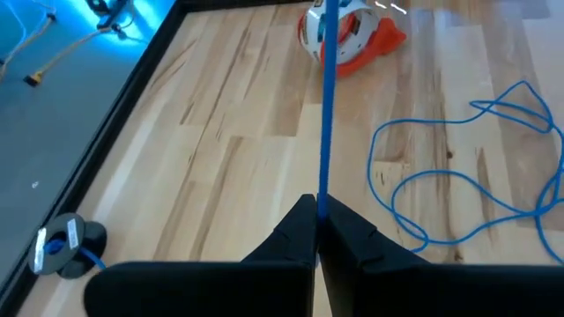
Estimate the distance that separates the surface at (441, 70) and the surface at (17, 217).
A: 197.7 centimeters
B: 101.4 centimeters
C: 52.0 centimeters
A
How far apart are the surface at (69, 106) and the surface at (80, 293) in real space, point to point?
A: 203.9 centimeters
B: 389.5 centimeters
A
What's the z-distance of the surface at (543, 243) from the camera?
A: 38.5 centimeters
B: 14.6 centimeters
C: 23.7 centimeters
C
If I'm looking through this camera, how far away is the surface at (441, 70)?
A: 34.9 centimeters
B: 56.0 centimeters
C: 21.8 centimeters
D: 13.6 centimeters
A
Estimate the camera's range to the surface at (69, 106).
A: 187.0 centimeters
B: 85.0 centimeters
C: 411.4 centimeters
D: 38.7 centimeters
A
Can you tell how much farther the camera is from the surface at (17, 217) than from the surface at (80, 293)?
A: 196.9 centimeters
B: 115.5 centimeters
B
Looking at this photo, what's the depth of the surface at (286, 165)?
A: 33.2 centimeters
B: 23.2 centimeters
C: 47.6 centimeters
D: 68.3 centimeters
A
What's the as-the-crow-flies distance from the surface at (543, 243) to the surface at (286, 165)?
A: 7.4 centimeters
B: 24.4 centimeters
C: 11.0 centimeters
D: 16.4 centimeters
B
